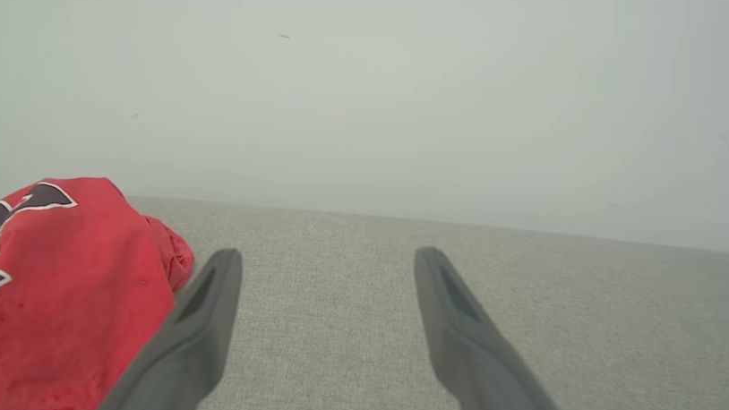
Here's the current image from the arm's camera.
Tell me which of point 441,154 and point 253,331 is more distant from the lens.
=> Point 441,154.
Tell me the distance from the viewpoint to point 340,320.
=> 11.9 inches.
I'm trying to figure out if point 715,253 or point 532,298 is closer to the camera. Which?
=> Point 532,298.
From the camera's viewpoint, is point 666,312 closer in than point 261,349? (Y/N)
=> N.
